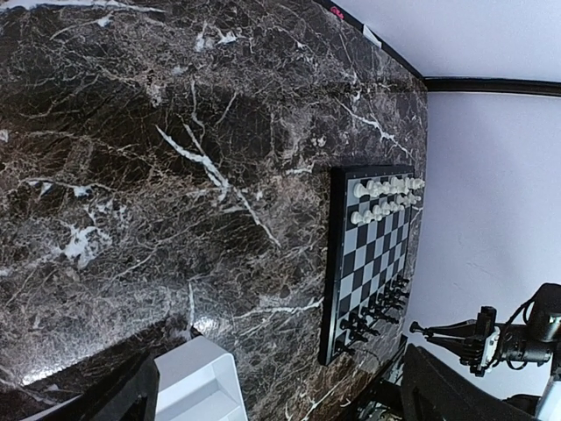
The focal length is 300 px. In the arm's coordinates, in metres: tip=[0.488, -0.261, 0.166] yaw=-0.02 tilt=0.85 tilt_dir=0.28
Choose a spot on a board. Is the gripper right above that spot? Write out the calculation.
Board: pixel (372, 254)
Spot straight below the gripper: (124, 265)
Offset right in the picture ≈ 0.348 m
Offset up in the picture ≈ -0.082 m, ignoring height (the point only appears above the landing spot because of the viewpoint)
Picture right, in the arm's axes = (cos(yaw), sin(yaw)) = (cos(-0.02), sin(-0.02)) = (1.000, -0.020)
Picture up, in the arm's axes = (-sin(yaw), cos(yaw)) = (0.020, 1.000)
Move = offset right × picture right + offset up × picture up = 0.348 × (1.000, -0.020) + (-0.082) × (0.020, 1.000) = (0.346, -0.089) m
Goal = tip + move = (0.488, -0.261) + (0.346, -0.089) = (0.834, -0.350) m
Distance to move = √(0.346² + (-0.089)²) = 0.357 m
Lined up (within 0.02 m)? 0.357 ≥ 0.02, so no
